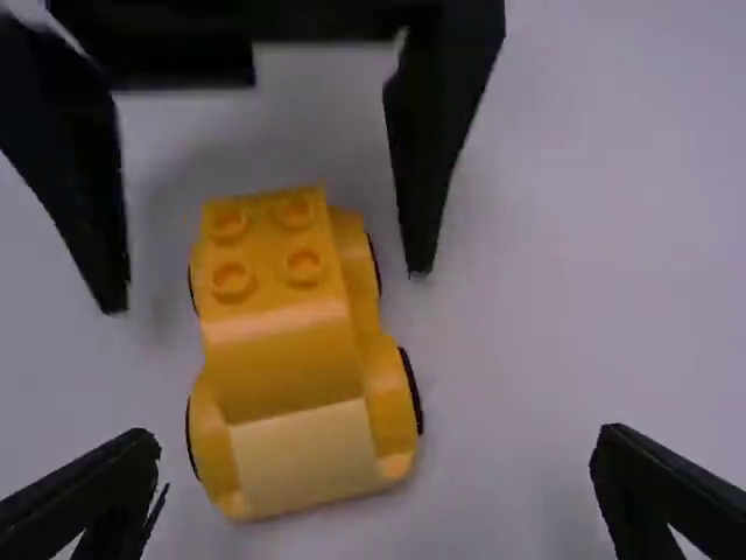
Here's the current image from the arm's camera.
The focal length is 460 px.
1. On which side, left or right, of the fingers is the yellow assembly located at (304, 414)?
left
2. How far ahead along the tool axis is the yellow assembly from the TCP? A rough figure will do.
15 millimetres
